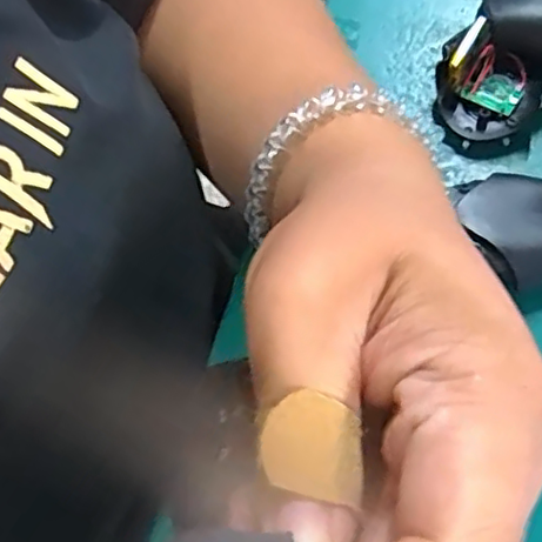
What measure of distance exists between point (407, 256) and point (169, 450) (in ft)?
0.347

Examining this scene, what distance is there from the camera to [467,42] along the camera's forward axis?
1.055 feet

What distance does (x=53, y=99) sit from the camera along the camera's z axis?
0.654ft

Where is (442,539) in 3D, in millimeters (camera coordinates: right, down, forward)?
(25, 40, 103)

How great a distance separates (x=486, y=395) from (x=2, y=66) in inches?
5.83

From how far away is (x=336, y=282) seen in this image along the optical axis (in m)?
0.139

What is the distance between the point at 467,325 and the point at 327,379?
0.027 m

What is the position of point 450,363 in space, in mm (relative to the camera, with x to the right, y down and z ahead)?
(32, 16, 123)

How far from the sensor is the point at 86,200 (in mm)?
200

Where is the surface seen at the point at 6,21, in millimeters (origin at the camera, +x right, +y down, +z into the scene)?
(-67, -64, 194)

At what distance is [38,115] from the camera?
0.643 feet

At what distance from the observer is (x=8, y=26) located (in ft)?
0.638

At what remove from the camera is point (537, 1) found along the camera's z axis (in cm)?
31.9

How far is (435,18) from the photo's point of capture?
355mm

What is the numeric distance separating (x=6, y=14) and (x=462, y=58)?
20.3 centimetres

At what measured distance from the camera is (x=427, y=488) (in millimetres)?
108
